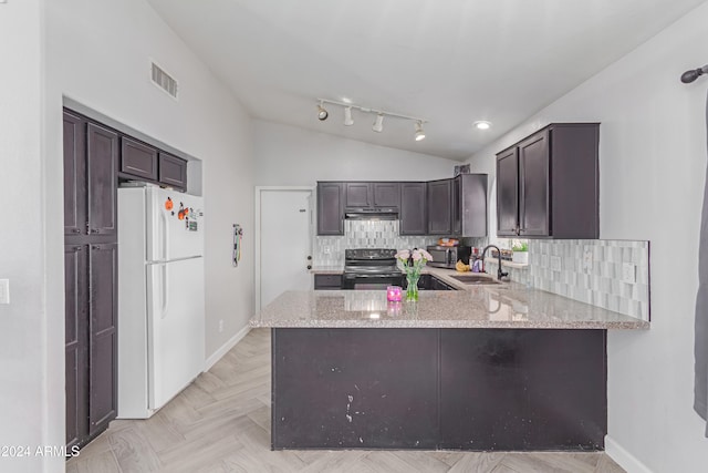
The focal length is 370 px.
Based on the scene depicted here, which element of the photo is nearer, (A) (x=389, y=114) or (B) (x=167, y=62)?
(B) (x=167, y=62)

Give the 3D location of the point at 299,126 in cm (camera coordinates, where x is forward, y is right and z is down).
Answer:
(536, -79, -158)

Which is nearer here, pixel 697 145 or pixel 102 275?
pixel 697 145

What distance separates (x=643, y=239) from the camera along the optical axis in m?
2.04

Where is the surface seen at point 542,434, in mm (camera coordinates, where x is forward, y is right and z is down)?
(2309, 1168, 1226)

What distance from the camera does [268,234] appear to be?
548 cm

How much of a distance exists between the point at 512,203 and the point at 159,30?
9.92 ft

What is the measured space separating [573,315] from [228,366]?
320cm

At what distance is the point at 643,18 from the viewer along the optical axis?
5.83ft

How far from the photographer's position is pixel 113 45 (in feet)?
7.61

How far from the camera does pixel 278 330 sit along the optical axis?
232 cm

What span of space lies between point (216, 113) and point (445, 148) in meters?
2.83

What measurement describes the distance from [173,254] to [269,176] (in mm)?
2740

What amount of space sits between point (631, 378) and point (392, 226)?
3.63 metres

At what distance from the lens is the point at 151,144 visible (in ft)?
9.73

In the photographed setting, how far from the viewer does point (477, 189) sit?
176 inches

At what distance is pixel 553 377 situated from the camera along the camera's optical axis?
7.59ft

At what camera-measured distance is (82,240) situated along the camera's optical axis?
2.29 metres

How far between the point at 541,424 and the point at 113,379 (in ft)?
9.45

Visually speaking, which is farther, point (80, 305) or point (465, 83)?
point (465, 83)

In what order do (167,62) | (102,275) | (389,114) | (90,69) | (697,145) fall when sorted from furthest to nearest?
(389,114) > (167,62) > (102,275) > (90,69) > (697,145)

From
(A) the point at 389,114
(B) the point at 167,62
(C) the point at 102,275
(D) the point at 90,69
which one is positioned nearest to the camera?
(D) the point at 90,69

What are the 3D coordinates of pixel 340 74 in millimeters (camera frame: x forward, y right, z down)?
(3131, -116, -1356)
